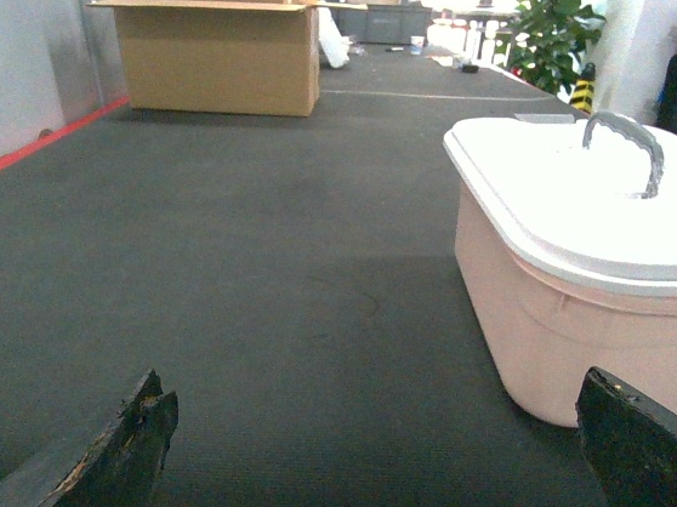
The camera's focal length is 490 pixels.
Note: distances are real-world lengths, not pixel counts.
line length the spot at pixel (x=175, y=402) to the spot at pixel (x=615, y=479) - 3.4 in
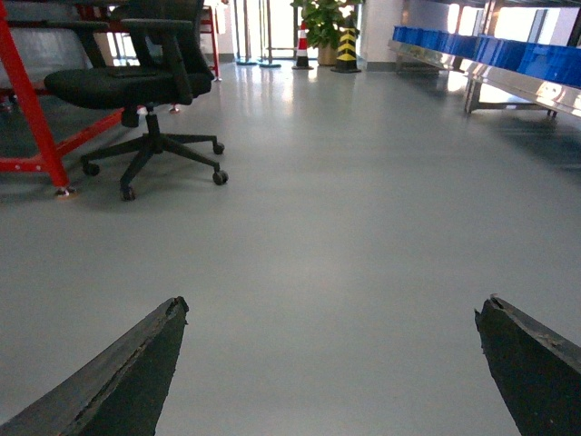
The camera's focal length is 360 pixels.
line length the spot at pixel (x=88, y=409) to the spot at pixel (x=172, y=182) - 63.5 in
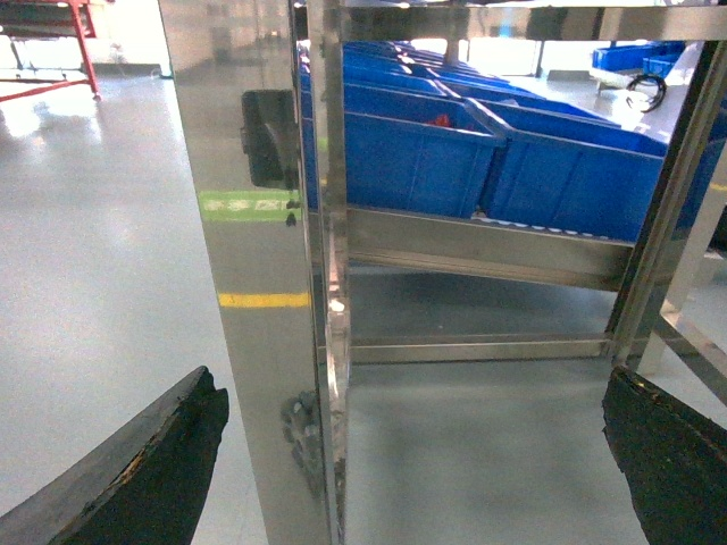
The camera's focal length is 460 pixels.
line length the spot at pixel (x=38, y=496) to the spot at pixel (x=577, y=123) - 49.4 in
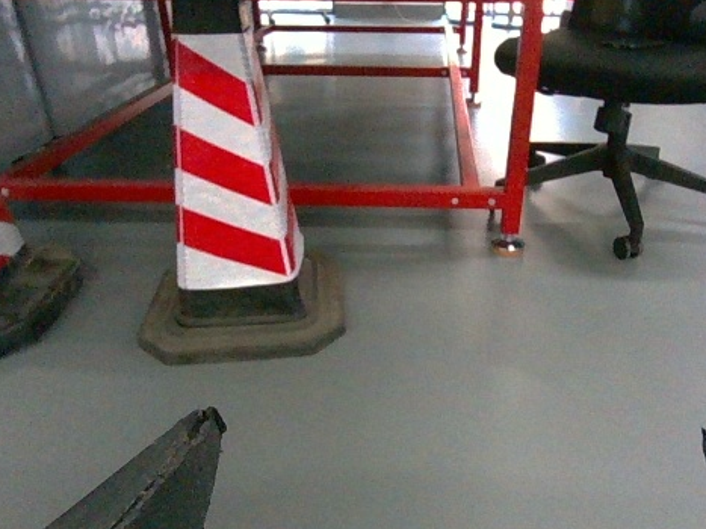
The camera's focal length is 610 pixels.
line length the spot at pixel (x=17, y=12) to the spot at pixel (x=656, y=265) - 71.2 in
